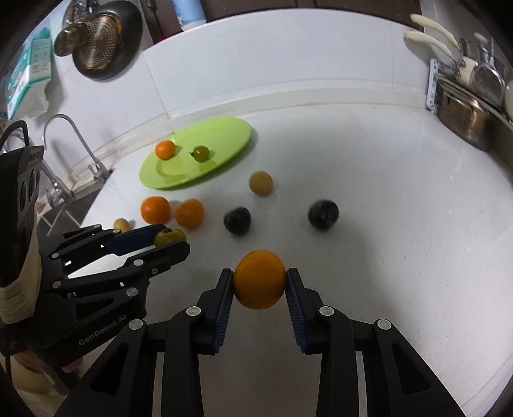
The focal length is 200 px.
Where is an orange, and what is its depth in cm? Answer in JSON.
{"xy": [259, 279], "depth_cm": 10.1}
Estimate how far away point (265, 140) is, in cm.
31.0
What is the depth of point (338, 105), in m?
0.372
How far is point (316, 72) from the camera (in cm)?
33.7
